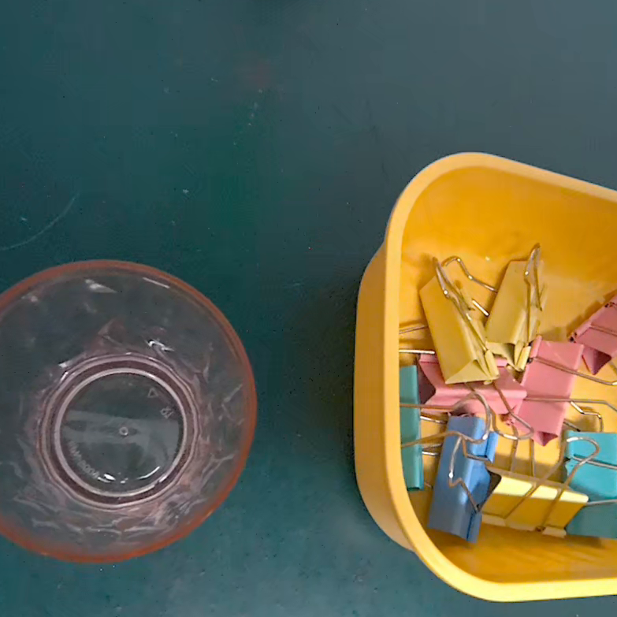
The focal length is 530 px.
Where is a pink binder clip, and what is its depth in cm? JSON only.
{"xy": [503, 394], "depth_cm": 25.2}
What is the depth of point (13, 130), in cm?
20.9
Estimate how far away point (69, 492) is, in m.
0.190
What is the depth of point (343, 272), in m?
0.255
